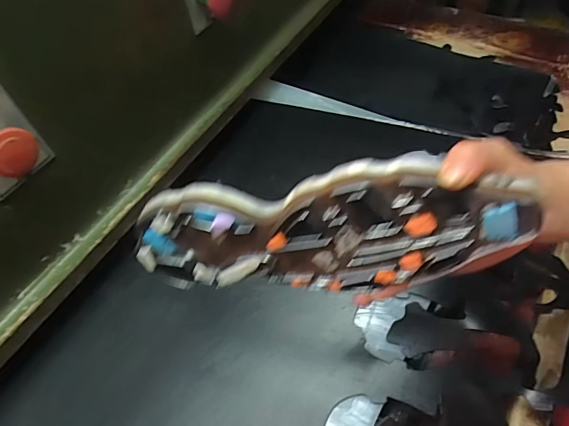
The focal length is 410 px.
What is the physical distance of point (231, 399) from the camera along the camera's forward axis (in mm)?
382

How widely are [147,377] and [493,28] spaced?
0.81 m

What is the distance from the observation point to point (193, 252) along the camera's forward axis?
31.5 cm

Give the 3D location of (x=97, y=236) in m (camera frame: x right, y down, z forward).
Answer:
(-0.197, 0.024, 0.441)

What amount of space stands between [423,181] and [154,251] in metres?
0.20

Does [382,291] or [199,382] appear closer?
[382,291]

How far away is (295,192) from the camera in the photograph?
0.28 meters

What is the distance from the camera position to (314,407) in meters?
0.38

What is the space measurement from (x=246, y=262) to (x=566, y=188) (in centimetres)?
23.0

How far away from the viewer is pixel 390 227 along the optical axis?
0.881 ft

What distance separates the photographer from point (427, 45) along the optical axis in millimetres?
751

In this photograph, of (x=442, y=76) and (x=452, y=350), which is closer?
(x=452, y=350)

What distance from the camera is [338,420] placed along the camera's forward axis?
0.37 meters

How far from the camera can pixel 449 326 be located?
39.9 centimetres

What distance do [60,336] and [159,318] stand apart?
0.339 feet

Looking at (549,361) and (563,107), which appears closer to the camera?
(549,361)

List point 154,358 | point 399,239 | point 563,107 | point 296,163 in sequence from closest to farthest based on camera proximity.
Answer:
point 399,239, point 154,358, point 296,163, point 563,107

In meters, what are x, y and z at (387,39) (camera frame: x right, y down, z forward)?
(0.188, -0.317, 0.749)

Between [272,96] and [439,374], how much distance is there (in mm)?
448

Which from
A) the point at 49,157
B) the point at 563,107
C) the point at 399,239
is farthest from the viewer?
the point at 563,107

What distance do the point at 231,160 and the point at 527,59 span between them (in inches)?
21.80

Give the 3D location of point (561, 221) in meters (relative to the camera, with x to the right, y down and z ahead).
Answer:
(0.195, 0.006, 0.286)

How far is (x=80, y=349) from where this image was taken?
427mm
